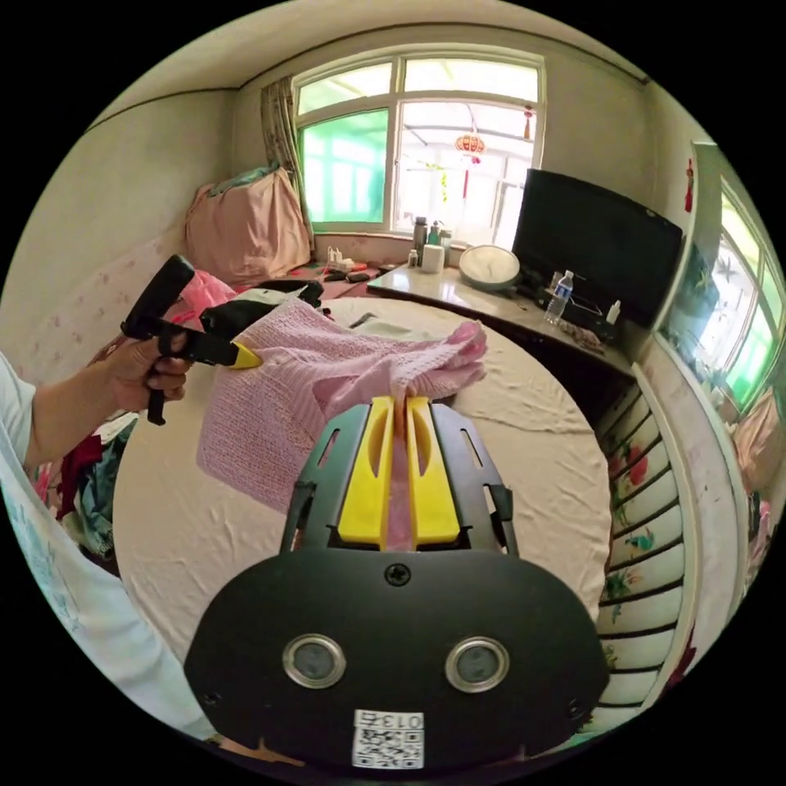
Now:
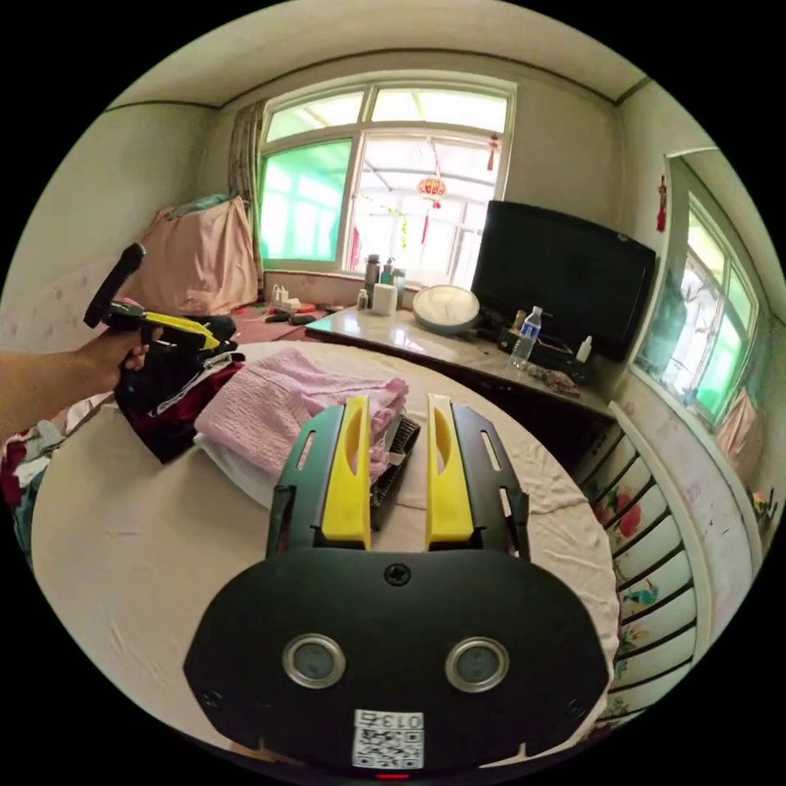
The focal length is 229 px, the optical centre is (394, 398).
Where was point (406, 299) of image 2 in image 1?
[452, 257]
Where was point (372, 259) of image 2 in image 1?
[420, 221]
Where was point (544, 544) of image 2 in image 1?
[552, 454]
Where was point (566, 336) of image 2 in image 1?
[597, 299]
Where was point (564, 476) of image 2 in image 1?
[576, 412]
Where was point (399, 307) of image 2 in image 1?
[447, 265]
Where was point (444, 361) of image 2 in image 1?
[486, 314]
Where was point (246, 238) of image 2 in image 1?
[295, 205]
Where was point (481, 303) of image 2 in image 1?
[522, 263]
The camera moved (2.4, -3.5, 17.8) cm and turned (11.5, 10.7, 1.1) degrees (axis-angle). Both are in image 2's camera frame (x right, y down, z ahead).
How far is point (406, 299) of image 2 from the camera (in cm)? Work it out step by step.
Match in image 1: (452, 257)
Lens distortion: too large to triangulate
Depth ≈ 123.0 cm
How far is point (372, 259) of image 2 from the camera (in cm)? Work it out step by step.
Match in image 1: (420, 221)
Lens distortion: too large to triangulate
Depth ≈ 111.7 cm
